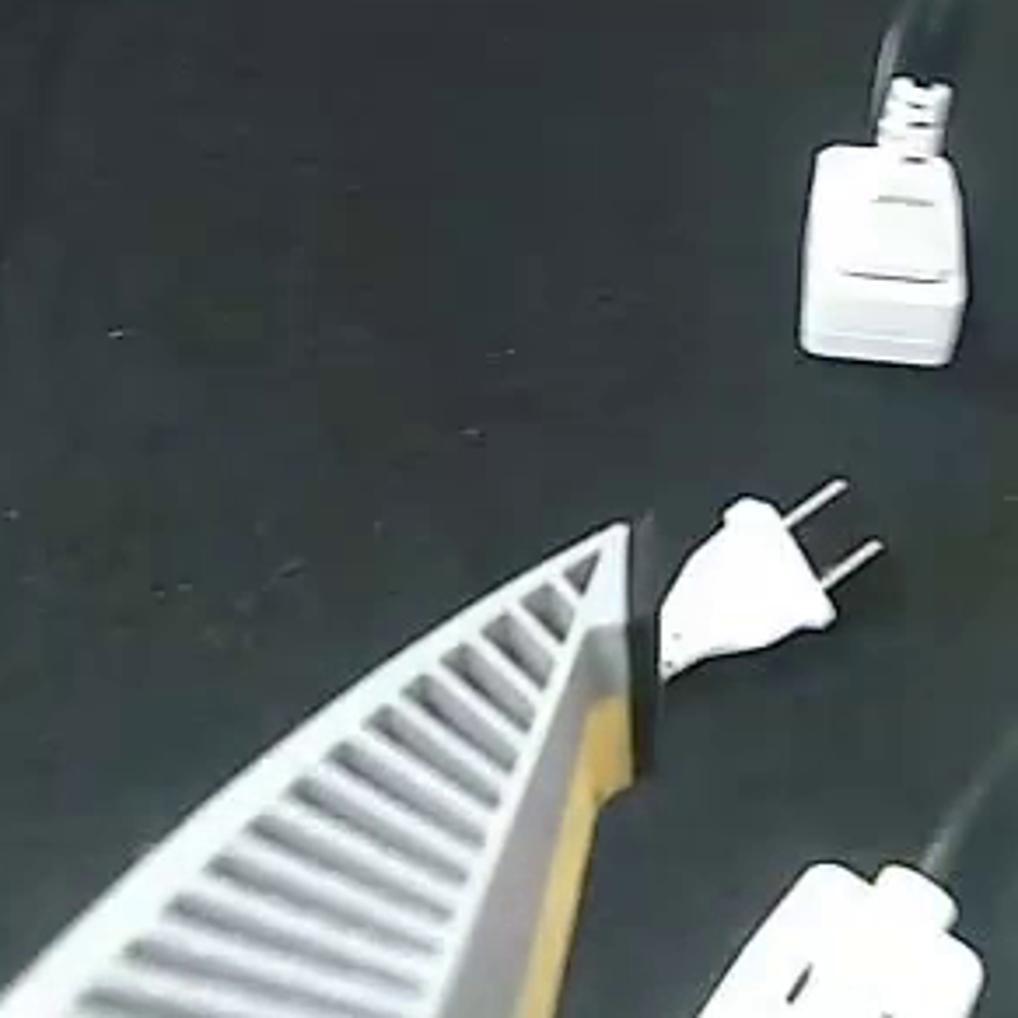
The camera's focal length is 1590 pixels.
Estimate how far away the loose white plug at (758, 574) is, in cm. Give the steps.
Physical size ~ 2.4 cm
Edge pixels: (736, 503), (781, 643)
Size in the image = sqrt((781 - 736)**2 + (643 - 503)**2) = 147 px
Depth = focal length * physical size / size in the image = 1590 * 2.4 / 147 = 26.0 cm
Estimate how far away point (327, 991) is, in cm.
8.1
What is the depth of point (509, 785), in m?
0.095
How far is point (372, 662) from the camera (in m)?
0.259
